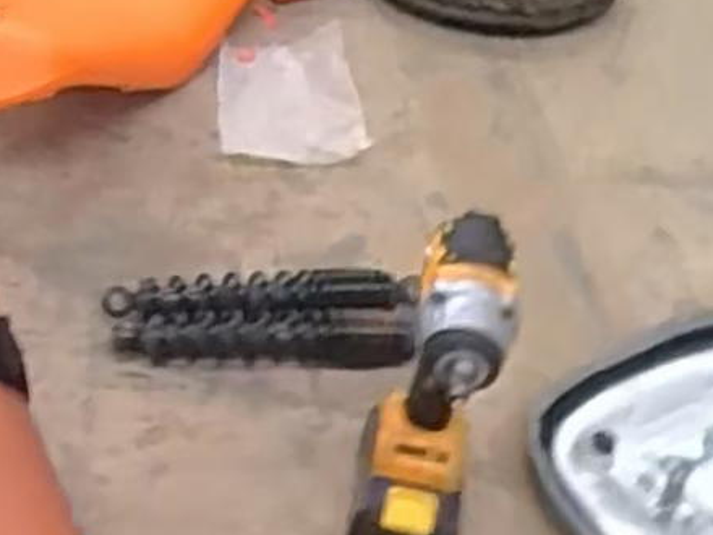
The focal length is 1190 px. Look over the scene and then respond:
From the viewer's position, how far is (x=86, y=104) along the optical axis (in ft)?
4.16

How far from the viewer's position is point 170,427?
982 mm

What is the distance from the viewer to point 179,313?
1.02m

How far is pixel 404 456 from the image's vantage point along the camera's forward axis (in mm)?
875

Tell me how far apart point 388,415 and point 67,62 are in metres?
0.45

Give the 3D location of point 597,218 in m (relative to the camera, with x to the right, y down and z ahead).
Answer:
(0.252, -0.053, 1.304)

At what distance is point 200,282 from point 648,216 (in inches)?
20.82

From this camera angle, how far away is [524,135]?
138.5 cm

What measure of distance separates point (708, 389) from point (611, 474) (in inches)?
6.20

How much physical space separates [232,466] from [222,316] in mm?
133

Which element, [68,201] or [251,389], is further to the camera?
[68,201]

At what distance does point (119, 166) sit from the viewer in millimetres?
1222

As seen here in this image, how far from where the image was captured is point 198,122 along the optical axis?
1.28 m

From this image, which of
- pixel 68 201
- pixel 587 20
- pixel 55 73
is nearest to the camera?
pixel 55 73

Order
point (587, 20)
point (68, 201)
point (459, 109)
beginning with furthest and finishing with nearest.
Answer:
point (587, 20) → point (459, 109) → point (68, 201)

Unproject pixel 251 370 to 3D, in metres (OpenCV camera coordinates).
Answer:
(-0.093, 0.091, 1.049)

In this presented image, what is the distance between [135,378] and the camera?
1.01 m

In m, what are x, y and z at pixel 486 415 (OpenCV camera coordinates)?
(0.110, 0.127, 1.050)

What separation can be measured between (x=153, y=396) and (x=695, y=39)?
1.16m

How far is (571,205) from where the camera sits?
4.299 feet

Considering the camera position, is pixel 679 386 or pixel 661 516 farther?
pixel 679 386

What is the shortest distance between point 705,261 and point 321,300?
0.45 m

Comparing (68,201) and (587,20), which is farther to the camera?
(587,20)
